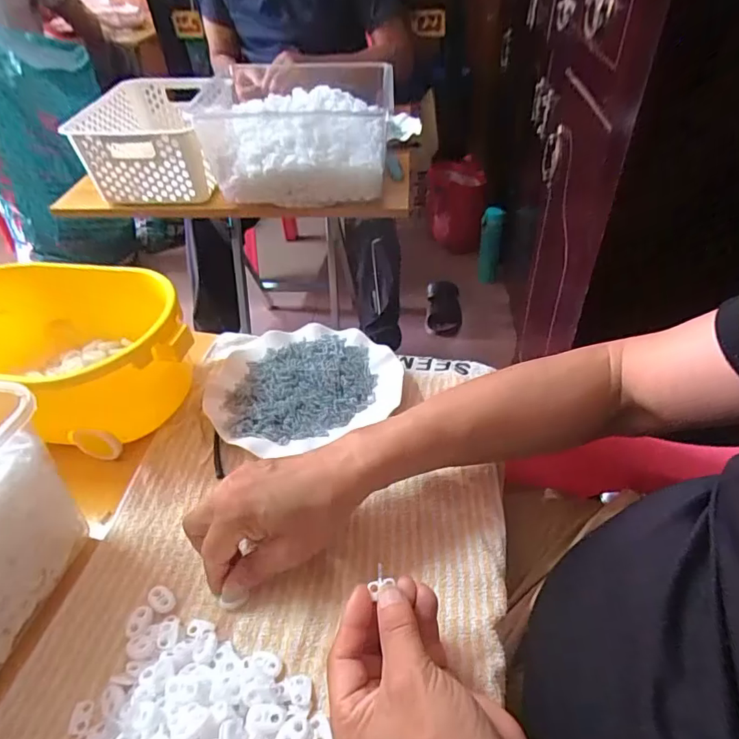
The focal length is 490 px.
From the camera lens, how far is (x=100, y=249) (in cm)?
184.3

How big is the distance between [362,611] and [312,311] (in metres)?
1.373

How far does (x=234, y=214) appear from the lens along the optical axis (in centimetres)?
89.3

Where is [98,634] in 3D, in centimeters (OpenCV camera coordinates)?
(-18.9, 18.8, 33.7)

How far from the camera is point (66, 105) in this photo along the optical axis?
4.687ft

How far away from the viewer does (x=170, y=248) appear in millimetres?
1897

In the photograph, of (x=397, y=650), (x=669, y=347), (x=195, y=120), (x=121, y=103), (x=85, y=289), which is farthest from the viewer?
(x=121, y=103)

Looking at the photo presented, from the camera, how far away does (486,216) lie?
152.9cm

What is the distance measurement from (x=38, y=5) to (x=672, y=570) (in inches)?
86.93

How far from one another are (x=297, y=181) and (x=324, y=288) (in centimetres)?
72.2

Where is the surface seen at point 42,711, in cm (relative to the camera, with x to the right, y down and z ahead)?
(-20.6, 21.8, 30.0)

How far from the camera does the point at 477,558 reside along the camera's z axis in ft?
1.155

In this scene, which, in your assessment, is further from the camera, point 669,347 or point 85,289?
point 85,289

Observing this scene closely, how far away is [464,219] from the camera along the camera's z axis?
180.1 cm

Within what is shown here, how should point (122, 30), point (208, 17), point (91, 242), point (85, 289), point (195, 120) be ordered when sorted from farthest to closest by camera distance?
point (122, 30), point (91, 242), point (208, 17), point (195, 120), point (85, 289)

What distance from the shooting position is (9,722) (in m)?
0.296

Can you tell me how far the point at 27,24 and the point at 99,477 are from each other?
183.7 centimetres

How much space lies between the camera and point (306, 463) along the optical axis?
0.348m

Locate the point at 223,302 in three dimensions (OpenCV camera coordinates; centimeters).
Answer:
(-35.8, -15.5, 129.6)

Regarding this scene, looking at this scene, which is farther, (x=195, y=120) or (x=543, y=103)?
(x=543, y=103)

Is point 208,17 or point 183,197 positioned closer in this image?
point 183,197

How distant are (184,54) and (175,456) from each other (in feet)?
5.836

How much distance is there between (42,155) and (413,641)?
167.3cm
